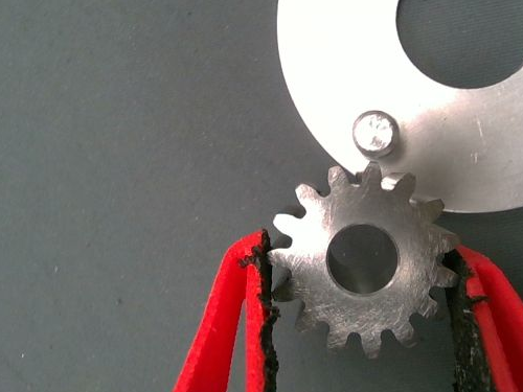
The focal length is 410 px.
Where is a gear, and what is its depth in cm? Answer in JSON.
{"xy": [376, 203], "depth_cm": 8.5}
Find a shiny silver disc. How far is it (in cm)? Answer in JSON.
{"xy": [505, 145], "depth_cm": 13.9}
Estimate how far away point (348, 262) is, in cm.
9.2
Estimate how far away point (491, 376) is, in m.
0.065
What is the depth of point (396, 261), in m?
0.083
